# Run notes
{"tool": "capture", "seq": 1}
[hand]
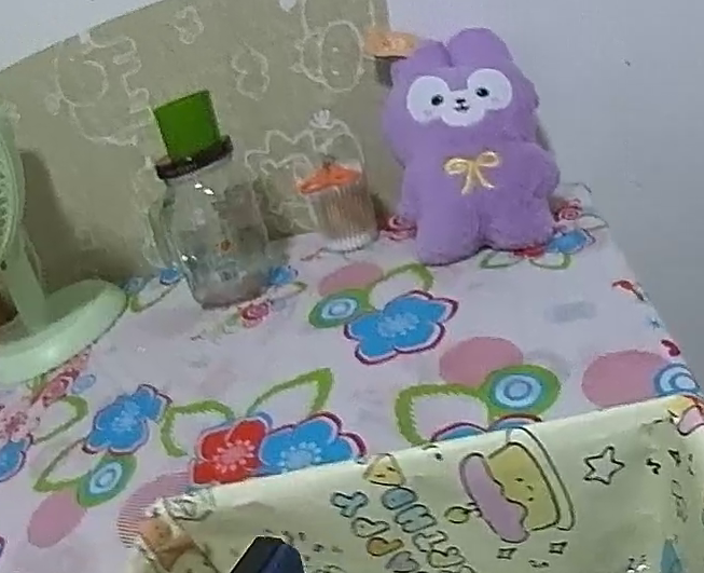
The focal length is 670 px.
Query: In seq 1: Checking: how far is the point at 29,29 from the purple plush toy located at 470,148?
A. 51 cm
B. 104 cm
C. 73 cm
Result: A
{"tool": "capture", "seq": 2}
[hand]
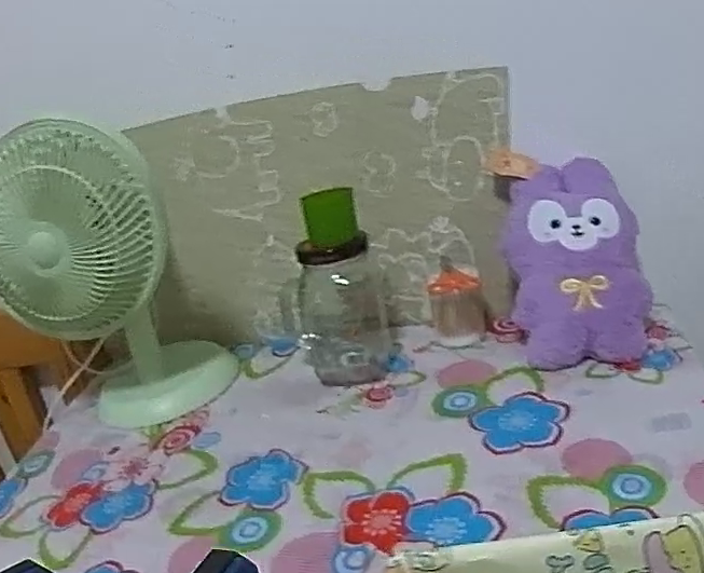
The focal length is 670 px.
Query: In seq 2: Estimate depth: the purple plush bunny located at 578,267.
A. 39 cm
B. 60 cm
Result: B
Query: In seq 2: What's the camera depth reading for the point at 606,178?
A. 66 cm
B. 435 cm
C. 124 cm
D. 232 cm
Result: A
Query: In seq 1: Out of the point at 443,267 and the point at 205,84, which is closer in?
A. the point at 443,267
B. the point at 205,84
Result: A
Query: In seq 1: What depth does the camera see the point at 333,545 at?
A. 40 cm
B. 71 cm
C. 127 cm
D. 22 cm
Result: D
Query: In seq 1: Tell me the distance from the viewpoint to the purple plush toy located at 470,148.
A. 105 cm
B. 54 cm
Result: B
